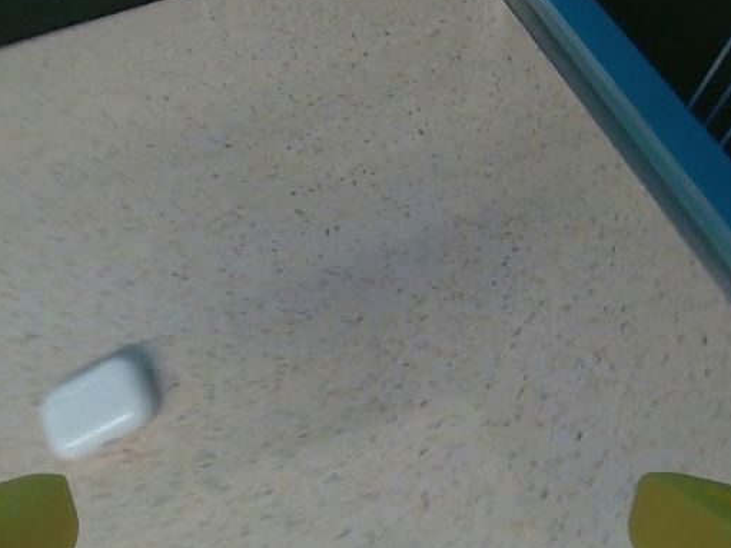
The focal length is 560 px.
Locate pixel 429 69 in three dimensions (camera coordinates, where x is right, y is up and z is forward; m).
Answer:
(0.047, 0.152, 0.423)

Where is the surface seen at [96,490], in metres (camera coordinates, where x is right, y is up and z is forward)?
(-0.143, -0.115, 0.287)

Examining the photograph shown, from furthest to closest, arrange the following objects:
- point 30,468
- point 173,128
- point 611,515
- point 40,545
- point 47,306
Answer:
1. point 173,128
2. point 47,306
3. point 30,468
4. point 611,515
5. point 40,545

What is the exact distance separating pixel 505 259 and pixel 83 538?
0.279 meters

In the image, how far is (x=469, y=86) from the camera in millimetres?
412

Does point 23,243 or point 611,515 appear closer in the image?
point 611,515

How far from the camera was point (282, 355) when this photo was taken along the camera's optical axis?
31.9 centimetres

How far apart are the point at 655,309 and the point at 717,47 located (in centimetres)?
17.7

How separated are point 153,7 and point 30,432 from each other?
1.191 ft

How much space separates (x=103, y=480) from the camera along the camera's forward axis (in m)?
0.289

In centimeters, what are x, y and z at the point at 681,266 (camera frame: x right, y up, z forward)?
(18.5, 0.4, 33.4)

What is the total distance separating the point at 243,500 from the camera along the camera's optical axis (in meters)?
0.281

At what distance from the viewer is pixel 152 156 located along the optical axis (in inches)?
15.63

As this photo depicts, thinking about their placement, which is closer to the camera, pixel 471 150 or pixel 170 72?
pixel 471 150

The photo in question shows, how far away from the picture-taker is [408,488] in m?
0.281

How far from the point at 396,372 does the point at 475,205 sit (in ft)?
0.402

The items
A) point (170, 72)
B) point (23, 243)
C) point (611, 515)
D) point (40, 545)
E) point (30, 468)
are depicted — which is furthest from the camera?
point (170, 72)

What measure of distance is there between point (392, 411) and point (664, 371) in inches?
5.81

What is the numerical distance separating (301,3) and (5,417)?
378 mm

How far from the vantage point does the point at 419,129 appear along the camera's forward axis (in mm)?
395

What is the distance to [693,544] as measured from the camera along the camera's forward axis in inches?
3.11

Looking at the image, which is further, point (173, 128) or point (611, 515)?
point (173, 128)

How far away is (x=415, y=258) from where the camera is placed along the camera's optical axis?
0.345 meters
